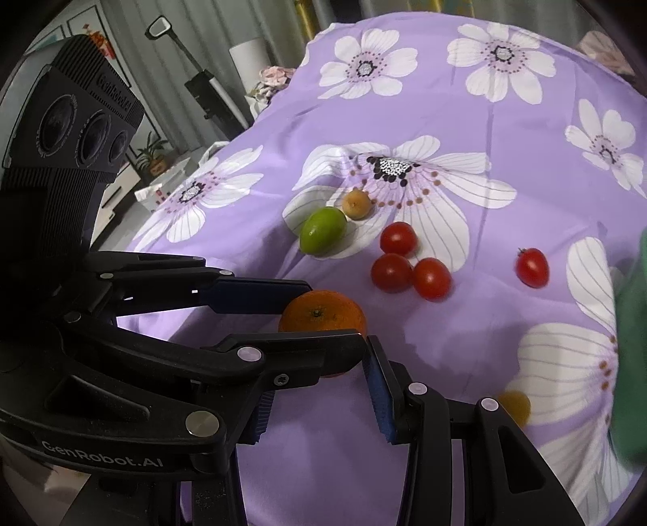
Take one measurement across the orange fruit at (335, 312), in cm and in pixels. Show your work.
Physical size ≈ 3.5 cm
Endpoints: (285, 309), (363, 314)
Size in pixels = √((363 − 285)² + (314 − 309)²) = 78 px
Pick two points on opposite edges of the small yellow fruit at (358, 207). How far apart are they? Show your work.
Physical size ≈ 2.6 cm
Endpoints: (347, 193), (365, 216)
Size in pixels = √((365 − 347)² + (216 − 193)²) = 29 px
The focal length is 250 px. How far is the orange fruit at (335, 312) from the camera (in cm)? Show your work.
Distance from the camera = focal length × physical size / size in pixels = 250 × 3.5 / 78 = 11.2 cm
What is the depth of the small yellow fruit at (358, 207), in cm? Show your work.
Distance from the camera = focal length × physical size / size in pixels = 250 × 2.6 / 29 = 22.4 cm
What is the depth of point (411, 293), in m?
0.169
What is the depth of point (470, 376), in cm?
12.5
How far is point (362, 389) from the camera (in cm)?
13.8
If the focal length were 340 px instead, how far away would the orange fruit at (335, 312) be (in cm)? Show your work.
Distance from the camera = focal length × physical size / size in pixels = 340 × 3.5 / 78 = 15.3 cm
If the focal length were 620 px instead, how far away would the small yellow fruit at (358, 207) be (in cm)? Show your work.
Distance from the camera = focal length × physical size / size in pixels = 620 × 2.6 / 29 = 55.6 cm
